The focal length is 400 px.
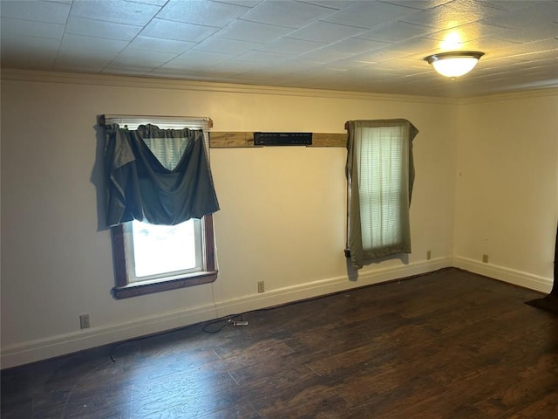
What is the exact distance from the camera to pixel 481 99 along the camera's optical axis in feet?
16.8

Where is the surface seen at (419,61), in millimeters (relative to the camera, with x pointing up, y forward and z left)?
(1074, 2916, -1024)

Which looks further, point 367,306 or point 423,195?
point 423,195

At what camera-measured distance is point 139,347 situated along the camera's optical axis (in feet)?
11.4

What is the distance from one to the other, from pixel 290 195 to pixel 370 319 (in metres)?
1.51

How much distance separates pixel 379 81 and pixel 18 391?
390 cm

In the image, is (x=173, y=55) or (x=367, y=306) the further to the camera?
(x=367, y=306)

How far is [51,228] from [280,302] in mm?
2323

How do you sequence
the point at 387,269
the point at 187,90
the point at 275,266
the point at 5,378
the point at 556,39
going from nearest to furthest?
1. the point at 556,39
2. the point at 5,378
3. the point at 187,90
4. the point at 275,266
5. the point at 387,269

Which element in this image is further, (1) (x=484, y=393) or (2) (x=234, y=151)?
(2) (x=234, y=151)

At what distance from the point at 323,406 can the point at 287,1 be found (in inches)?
94.1

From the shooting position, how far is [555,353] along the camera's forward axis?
3262mm

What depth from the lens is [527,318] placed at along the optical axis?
3.96 metres

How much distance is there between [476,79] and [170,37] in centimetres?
292

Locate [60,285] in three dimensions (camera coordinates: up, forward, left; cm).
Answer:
(-63, 331, 180)

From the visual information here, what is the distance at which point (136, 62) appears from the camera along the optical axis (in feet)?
9.28

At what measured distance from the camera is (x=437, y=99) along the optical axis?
5195 millimetres

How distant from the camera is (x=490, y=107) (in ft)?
16.5

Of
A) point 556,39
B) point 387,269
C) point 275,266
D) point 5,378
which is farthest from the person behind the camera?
point 387,269

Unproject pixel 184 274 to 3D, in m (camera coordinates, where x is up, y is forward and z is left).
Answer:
(-0.62, 3.85, 0.91)

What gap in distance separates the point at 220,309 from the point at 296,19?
115 inches

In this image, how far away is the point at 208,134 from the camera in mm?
3779

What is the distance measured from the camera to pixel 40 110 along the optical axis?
3.12 m
